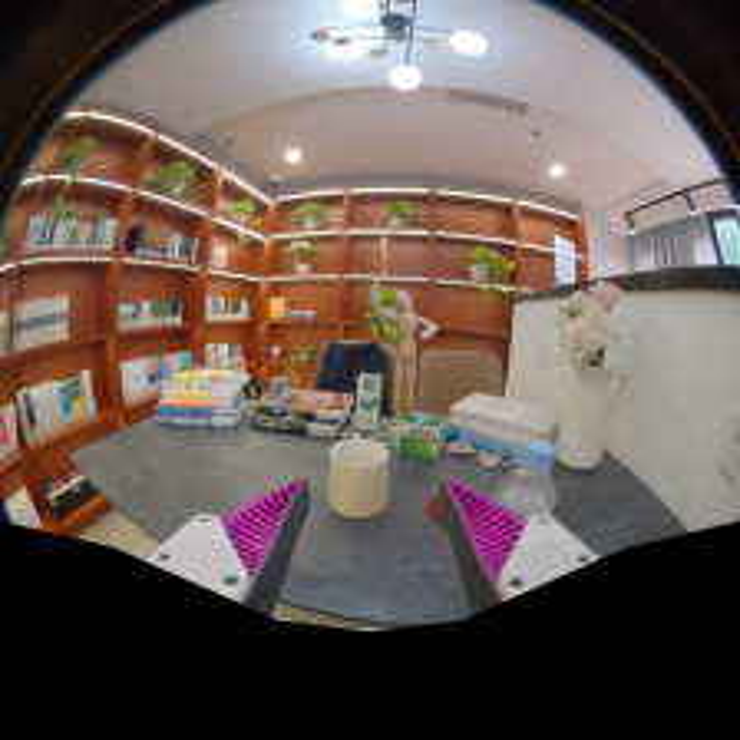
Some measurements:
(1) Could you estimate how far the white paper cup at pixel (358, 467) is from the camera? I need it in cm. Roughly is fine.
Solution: Roughly 34 centimetres.
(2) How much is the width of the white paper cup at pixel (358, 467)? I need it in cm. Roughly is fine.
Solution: Roughly 8 centimetres.
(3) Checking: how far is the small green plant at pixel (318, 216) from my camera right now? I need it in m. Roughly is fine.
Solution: Roughly 2.38 metres.
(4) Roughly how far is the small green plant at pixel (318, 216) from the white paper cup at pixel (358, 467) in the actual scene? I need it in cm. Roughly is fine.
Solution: Roughly 259 centimetres.
